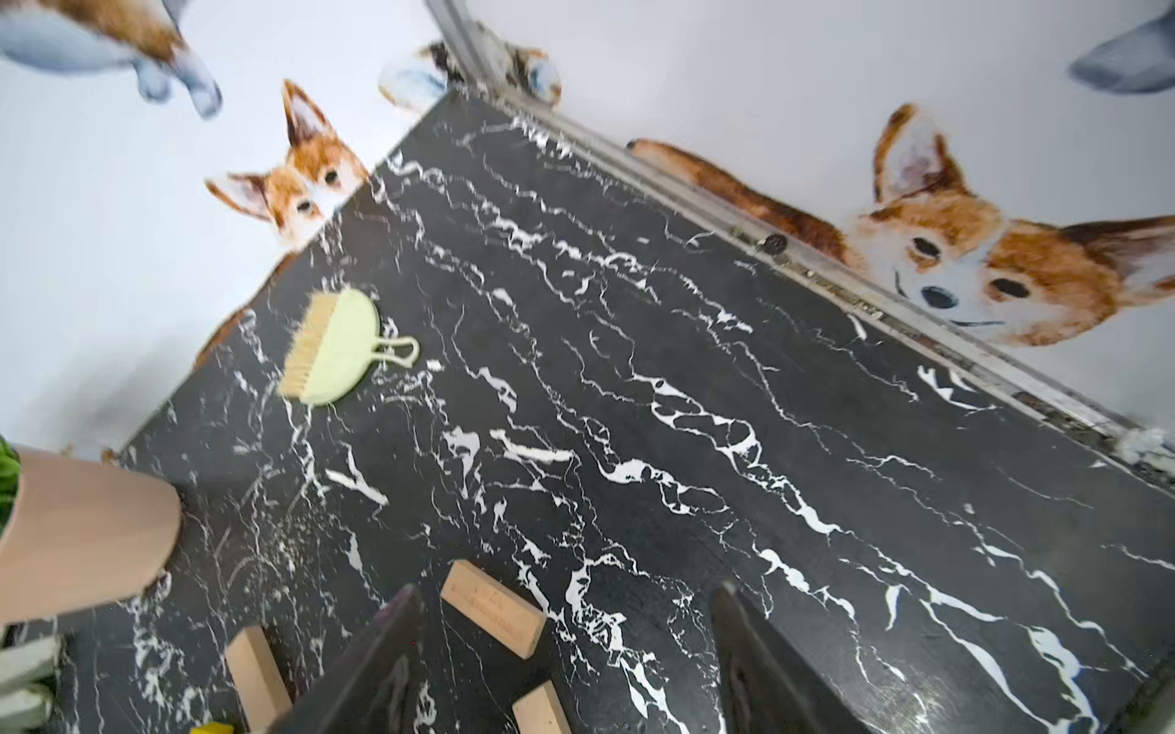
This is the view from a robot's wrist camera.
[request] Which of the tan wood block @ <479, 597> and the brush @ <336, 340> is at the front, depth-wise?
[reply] The tan wood block.
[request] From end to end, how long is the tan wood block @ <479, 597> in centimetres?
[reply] 7.7 centimeters.
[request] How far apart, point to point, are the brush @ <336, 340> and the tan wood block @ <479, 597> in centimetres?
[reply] 28.4 centimeters.
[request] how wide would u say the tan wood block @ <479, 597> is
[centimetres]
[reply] 3.0 centimeters.
